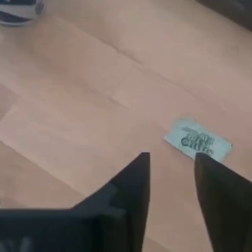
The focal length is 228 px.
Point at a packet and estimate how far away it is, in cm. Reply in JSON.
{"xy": [197, 143], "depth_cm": 22.8}
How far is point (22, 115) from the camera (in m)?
0.227
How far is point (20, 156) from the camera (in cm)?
21.9
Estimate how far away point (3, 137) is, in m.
0.222
